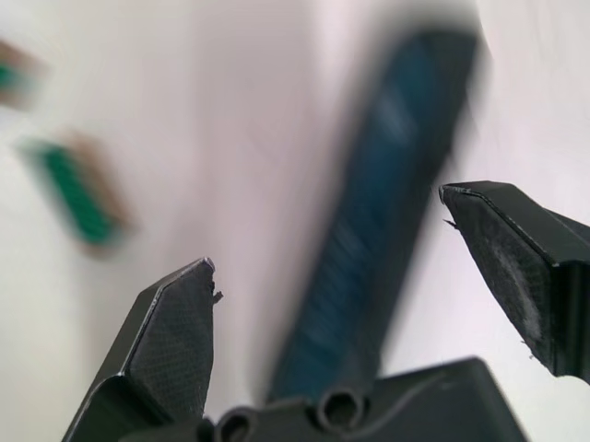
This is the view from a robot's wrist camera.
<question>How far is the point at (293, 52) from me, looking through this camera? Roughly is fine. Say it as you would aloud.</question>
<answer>Thirteen centimetres.</answer>
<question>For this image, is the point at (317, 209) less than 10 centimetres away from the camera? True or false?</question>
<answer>False.</answer>
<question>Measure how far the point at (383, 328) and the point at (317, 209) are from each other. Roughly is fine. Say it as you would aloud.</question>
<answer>Five centimetres.</answer>
